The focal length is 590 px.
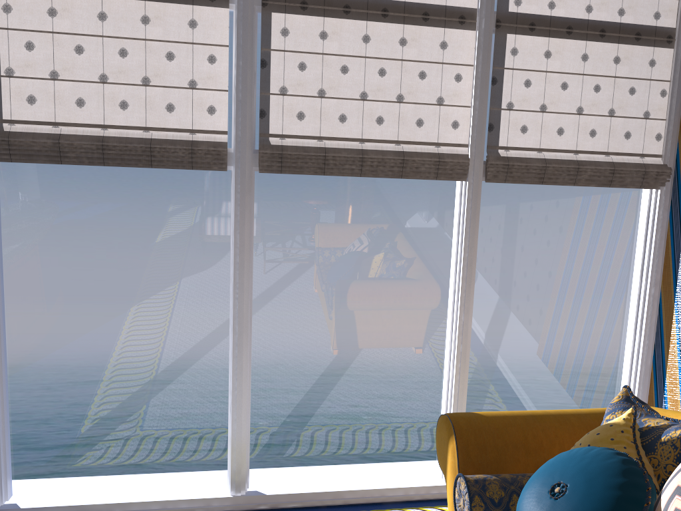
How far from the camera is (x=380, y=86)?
3714 mm

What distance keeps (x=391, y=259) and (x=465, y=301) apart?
74.4 feet

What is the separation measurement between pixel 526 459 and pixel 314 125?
90.2 inches

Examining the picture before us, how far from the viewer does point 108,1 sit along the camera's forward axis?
11.1 feet

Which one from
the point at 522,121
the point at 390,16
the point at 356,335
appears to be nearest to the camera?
the point at 390,16

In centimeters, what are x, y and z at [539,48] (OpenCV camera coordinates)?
(121, -140, 386)

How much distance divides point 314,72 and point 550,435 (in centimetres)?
246

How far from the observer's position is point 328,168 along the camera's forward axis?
12.2 ft

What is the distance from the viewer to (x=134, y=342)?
2325cm

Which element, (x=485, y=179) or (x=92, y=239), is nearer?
(x=485, y=179)

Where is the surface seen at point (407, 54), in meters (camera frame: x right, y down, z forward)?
(0.34, -1.30, 3.71)

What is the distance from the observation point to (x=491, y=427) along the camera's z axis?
8.11 ft

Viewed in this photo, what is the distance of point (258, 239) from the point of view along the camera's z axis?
83.3ft

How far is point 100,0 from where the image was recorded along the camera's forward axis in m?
3.37

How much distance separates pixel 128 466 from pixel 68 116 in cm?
2310

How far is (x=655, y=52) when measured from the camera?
401 centimetres

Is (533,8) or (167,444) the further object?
(167,444)

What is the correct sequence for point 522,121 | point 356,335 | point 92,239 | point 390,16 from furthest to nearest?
point 356,335 → point 92,239 → point 522,121 → point 390,16

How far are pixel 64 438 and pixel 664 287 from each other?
23330mm

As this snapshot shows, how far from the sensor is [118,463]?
915 inches

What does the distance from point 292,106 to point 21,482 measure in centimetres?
408

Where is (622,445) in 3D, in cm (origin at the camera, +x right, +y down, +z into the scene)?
(92, 63, 201)

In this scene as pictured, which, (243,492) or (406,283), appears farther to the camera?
(406,283)
